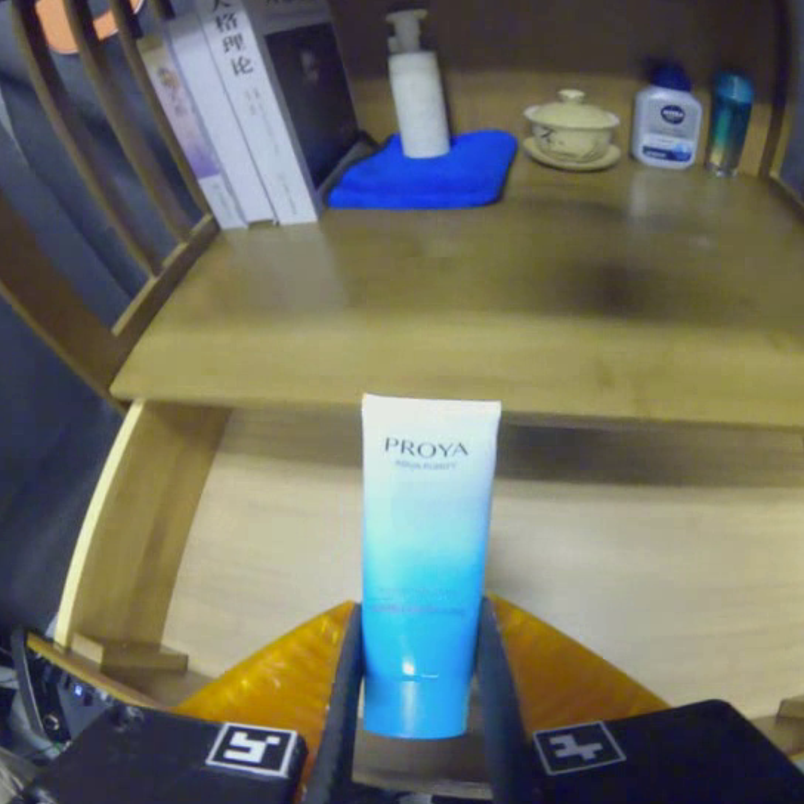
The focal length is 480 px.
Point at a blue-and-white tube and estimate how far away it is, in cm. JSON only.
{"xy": [426, 559], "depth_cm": 11.8}
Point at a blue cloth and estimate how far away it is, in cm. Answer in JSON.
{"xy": [427, 175], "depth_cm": 34.9}
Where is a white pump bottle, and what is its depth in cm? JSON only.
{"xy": [417, 84], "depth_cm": 31.3}
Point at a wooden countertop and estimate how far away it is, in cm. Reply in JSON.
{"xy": [562, 309], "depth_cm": 25.4}
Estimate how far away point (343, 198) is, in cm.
34.5
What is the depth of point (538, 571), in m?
0.290
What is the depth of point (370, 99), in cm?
36.1
